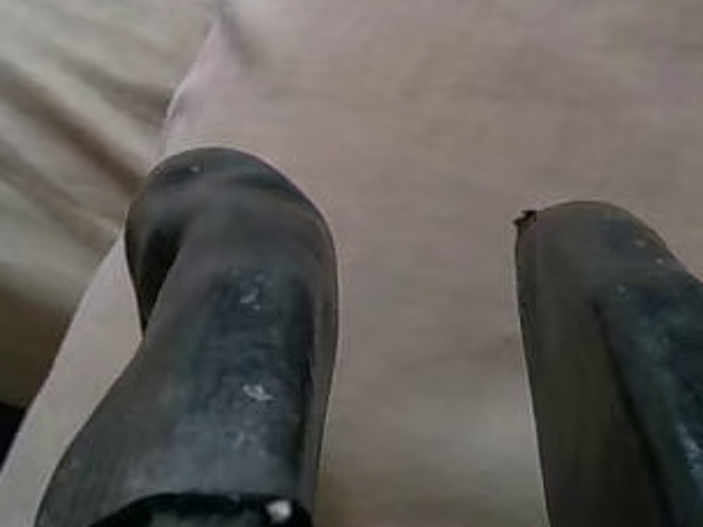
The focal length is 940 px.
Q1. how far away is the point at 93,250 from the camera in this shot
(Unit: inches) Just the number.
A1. 9.0

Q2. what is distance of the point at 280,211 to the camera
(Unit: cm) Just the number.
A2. 8.7

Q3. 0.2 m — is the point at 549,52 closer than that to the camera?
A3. yep

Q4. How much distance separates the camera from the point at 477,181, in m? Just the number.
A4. 0.138

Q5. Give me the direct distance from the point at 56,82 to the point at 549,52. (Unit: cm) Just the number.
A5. 13.2

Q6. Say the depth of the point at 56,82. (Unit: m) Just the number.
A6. 0.225

